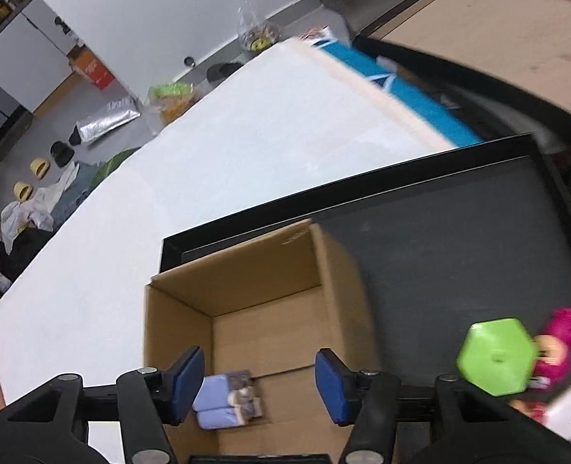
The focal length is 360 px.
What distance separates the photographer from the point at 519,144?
0.953 feet

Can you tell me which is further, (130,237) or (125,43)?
(125,43)

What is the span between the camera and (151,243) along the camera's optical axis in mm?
447

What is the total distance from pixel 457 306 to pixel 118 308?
387mm

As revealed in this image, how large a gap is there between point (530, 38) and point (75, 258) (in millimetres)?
784

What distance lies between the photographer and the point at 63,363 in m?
0.417

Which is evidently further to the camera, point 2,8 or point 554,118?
point 2,8

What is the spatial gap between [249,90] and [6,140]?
3050 millimetres

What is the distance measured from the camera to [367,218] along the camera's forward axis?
1.133 feet

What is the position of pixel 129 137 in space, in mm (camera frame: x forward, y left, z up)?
(1435, 662, 424)

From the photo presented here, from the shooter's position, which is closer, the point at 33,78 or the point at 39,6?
the point at 39,6

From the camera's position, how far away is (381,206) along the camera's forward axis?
345 mm

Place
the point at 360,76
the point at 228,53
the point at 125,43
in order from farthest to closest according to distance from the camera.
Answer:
the point at 228,53
the point at 125,43
the point at 360,76

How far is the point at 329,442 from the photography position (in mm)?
250

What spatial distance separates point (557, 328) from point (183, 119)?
558mm

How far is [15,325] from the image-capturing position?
50.4 cm

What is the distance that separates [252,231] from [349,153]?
0.137 m

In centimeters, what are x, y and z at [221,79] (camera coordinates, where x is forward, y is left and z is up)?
(130.0, 23.6, 59.1)

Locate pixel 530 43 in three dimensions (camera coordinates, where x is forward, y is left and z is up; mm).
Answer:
(392, -365, 287)

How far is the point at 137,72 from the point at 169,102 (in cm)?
22.5

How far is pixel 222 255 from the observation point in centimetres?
27.0

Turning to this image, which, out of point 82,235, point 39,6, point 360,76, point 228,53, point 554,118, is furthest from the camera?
point 39,6

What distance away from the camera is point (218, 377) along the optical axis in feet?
0.876
